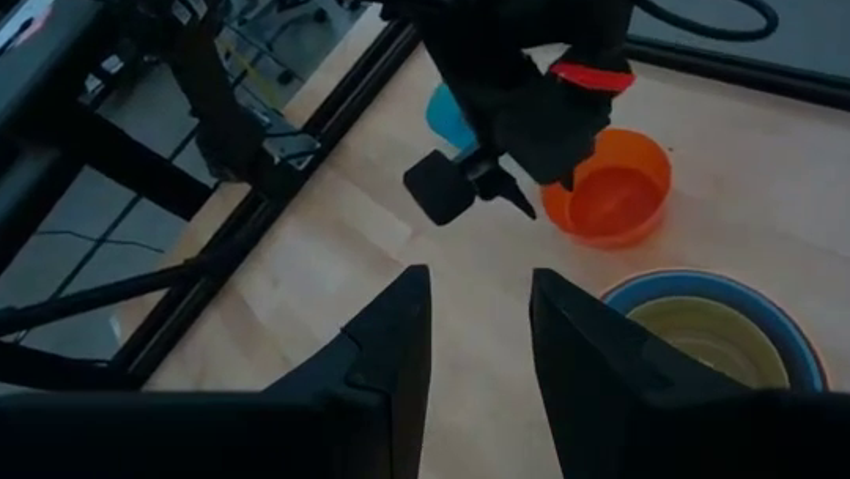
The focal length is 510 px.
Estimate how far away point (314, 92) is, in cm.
86.1
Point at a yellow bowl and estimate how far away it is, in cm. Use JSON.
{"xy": [712, 333], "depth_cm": 37.5}
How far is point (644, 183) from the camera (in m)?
0.501
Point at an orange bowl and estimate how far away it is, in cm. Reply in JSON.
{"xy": [609, 210], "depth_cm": 50.5}
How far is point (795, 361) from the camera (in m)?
0.319
